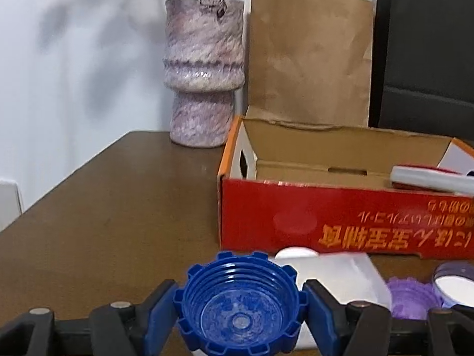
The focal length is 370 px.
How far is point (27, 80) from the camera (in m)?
0.695
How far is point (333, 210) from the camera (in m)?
0.303
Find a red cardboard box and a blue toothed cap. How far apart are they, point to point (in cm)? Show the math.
Red cardboard box: at (318, 188), depth ~ 29.4 cm
Blue toothed cap: at (240, 308), depth ~ 14.5 cm
Offset across the image ~ 8.0 cm
Depth offset = 29.4 - 14.5 = 14.9 cm
Straight-line distance = sqrt(offset across the image**2 + depth offset**2) = sqrt(8.0**2 + 14.9**2) = 16.9 cm
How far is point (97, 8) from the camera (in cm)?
62.1
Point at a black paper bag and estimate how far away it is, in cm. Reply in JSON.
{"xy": [448, 45], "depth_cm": 48.0}
